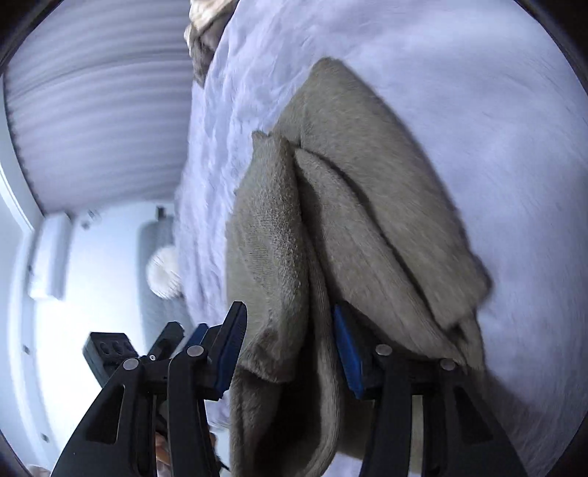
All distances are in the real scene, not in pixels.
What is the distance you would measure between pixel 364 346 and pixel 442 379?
34 mm

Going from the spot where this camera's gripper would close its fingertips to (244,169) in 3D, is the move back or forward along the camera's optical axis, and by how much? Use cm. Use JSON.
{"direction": "forward", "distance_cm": 10.6}

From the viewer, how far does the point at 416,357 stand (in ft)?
0.234

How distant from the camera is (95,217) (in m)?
1.539

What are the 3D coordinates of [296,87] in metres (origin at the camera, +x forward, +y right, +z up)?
(0.128, 0.006, 0.113)

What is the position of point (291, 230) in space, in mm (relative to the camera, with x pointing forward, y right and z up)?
(116, 2, 10)

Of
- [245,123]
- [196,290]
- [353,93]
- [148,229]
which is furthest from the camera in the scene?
[148,229]

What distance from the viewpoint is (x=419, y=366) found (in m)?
0.066

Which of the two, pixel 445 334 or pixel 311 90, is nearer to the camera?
pixel 445 334

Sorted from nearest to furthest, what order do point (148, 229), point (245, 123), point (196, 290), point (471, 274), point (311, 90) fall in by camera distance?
1. point (471, 274)
2. point (311, 90)
3. point (245, 123)
4. point (196, 290)
5. point (148, 229)

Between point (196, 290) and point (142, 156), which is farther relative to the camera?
point (142, 156)

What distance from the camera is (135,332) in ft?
4.236

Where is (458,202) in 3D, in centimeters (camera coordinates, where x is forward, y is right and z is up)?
(6.1, 5.9, 1.6)

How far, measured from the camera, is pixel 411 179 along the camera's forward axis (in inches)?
2.86

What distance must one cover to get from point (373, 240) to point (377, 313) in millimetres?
31

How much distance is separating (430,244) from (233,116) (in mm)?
235

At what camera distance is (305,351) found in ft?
0.357

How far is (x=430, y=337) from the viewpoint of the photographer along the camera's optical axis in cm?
6.6

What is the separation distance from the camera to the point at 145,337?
4.107ft

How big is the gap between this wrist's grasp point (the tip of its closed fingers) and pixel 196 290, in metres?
1.063

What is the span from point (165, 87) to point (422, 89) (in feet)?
5.690

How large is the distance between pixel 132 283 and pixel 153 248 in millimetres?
328

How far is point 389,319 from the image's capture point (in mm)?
82

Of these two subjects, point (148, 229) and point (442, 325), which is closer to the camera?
point (442, 325)

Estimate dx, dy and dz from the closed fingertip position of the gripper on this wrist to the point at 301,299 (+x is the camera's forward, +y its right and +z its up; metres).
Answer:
(-0.023, 0.005, 0.013)

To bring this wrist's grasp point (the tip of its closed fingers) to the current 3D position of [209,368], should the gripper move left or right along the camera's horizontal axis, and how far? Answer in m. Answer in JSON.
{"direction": "left", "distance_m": 0.029}

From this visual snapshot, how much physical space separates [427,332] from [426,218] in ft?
0.137
